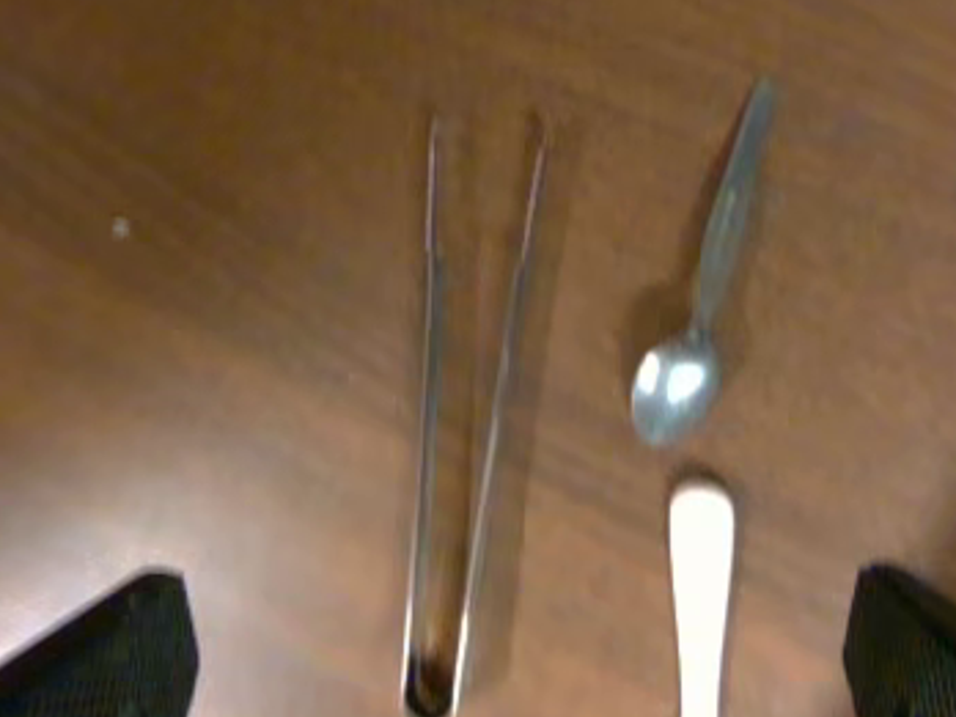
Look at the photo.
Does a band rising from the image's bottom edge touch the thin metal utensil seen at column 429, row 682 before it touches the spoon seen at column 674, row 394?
yes
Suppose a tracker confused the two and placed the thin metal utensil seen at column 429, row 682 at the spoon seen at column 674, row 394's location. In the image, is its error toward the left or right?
right
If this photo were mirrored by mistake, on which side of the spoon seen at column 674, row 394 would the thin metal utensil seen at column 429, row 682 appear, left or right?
right
